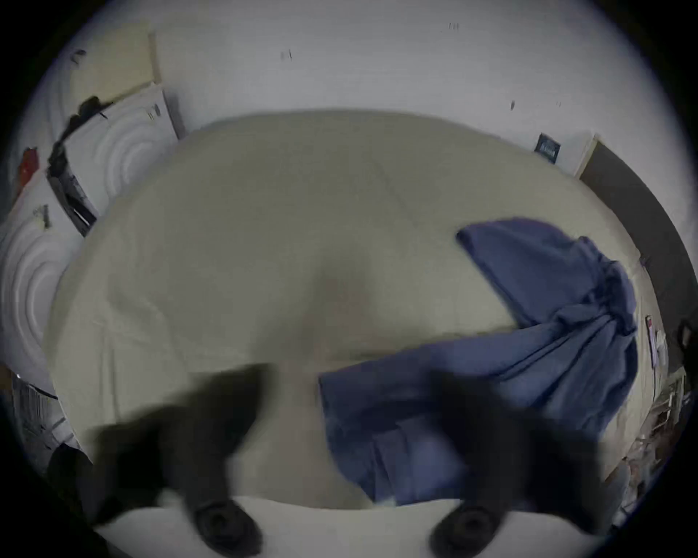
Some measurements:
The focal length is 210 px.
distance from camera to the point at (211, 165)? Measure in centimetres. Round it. Around 31 centimetres.
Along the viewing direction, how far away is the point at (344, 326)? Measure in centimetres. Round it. Around 14 centimetres.
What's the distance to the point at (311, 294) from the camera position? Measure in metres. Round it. Around 0.15 metres.
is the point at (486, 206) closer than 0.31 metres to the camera Yes.
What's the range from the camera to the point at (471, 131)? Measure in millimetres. Around 516 millimetres.
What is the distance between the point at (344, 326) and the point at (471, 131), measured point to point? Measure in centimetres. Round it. Around 79 centimetres.
